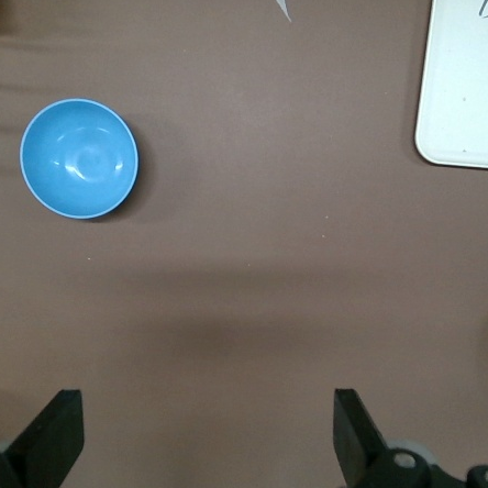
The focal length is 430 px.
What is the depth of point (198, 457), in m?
0.586
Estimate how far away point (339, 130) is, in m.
0.530
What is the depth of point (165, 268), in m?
0.553
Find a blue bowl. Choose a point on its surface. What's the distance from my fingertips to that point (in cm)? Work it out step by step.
Where the fingertips would meet: pixel (209, 398), depth ≈ 16.4 cm
Blue bowl: pixel (77, 147), depth ≈ 52.5 cm
Forward = object depth - fingertip depth = 52.5 - 16.4 = 36.1 cm
Right of the fingertips ≈ -18.6 cm
Down from the fingertips ≈ -17.4 cm
Straight-line distance = sqrt(forward^2 + right^2 + down^2) = sqrt(36.1^2 + (-18.6)^2 + (-17.4)^2) = 44.2 cm
